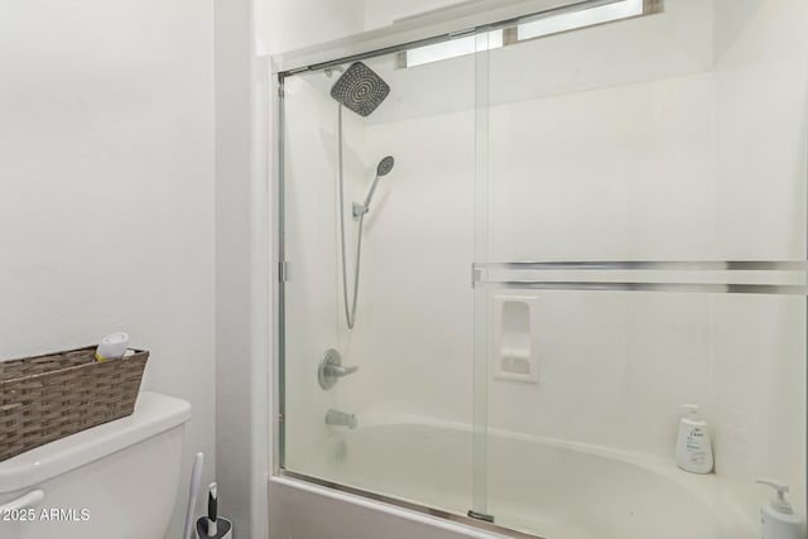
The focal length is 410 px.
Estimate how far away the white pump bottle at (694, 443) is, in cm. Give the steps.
Edge pixels: (694, 404), (694, 473)
Actual span ≈ 20.5 cm
Span in the image = 473 - 404 = 69 px
Depth = focal length · actual span / span in the image = 410 · 20.5 / 69 = 121.8 cm
